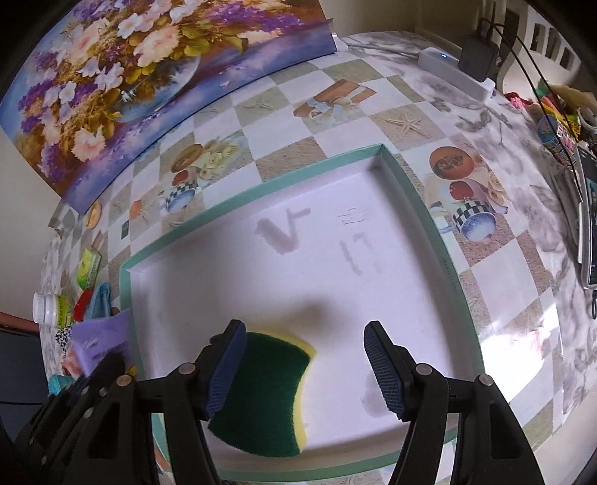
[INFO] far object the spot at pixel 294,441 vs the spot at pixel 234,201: The spot at pixel 234,201
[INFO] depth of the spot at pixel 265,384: 13.2 cm
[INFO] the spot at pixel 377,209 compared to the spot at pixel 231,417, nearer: The spot at pixel 231,417
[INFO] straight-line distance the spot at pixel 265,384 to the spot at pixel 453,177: 23.0 cm
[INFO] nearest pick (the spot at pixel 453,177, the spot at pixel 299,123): The spot at pixel 453,177
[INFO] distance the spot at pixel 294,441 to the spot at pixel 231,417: 4.7 cm
